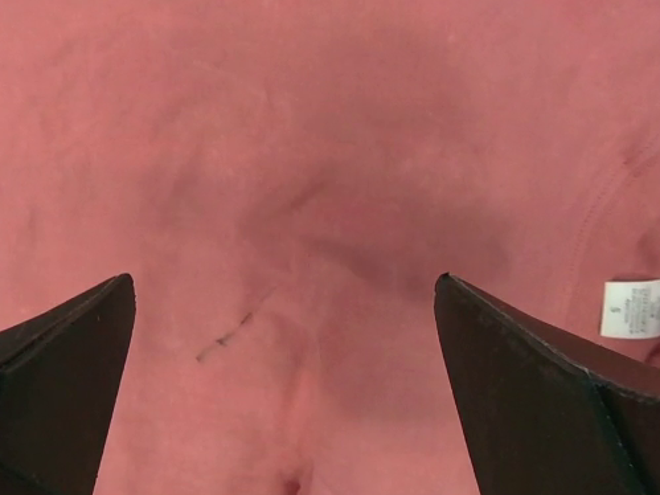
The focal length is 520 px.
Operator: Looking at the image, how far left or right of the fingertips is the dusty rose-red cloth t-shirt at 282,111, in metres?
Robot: 0.001 metres left
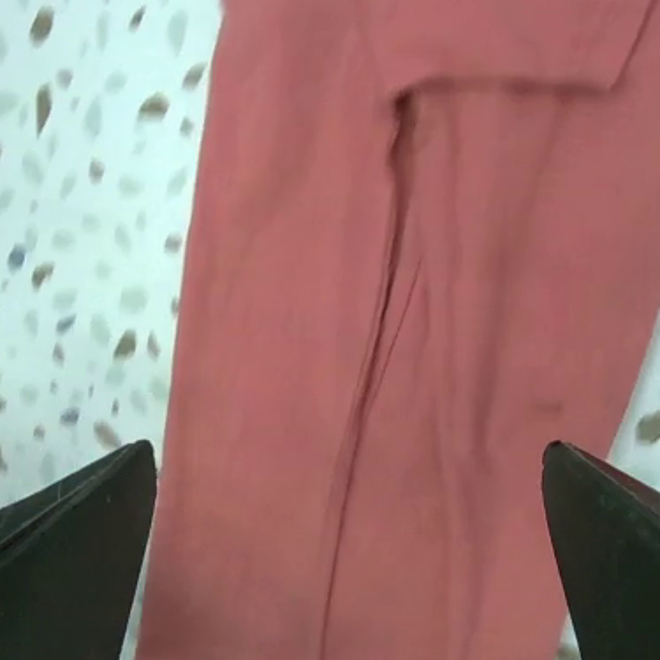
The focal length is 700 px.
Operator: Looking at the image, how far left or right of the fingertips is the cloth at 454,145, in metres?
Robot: 0.047 metres right
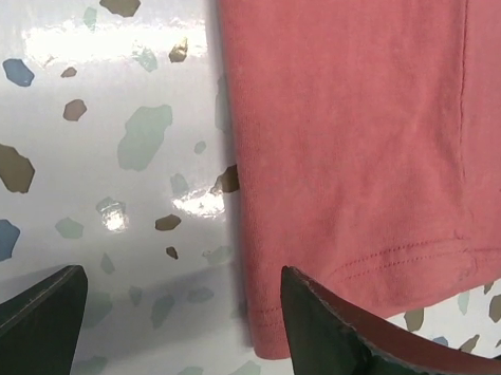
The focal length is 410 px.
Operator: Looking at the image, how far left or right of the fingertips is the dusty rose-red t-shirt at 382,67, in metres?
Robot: 0.088 metres right
